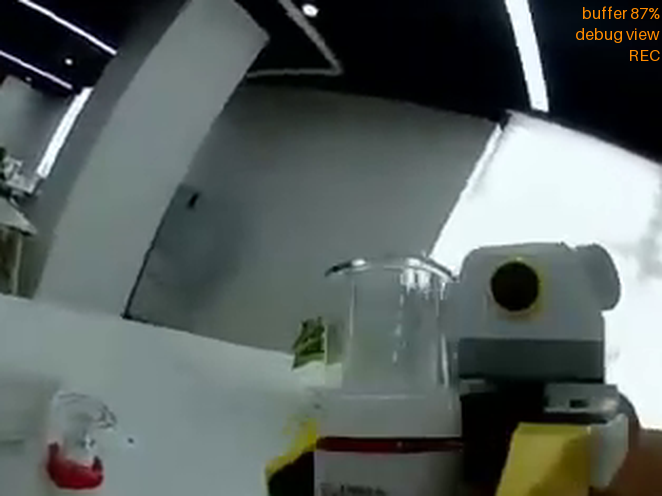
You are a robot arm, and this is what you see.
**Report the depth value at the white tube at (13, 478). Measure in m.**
Close to 0.19 m.

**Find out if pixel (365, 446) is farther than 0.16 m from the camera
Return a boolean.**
False

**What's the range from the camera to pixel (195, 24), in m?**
Roughly 2.47 m.

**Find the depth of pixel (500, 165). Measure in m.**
Depth: 2.58 m.

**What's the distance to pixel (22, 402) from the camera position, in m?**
Its depth is about 0.20 m.

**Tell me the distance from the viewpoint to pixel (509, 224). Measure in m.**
Somewhere near 2.44 m.

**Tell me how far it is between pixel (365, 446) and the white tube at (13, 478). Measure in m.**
My estimate is 0.24 m.

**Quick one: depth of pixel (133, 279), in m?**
That's 2.74 m.

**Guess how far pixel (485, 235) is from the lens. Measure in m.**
2.48 m or so.

